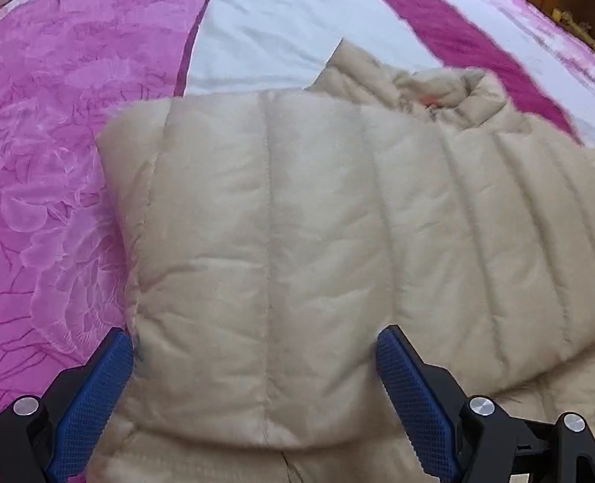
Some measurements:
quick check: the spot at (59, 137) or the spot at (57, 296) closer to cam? the spot at (57, 296)
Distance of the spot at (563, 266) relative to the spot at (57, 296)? about 264 millimeters
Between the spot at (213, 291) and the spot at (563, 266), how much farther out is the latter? about 29 millimeters
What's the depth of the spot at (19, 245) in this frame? about 175 millimeters
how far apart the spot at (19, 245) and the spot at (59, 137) about 104 millimeters
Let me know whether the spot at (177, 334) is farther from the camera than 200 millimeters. no
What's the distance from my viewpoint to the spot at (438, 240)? about 148 millimeters
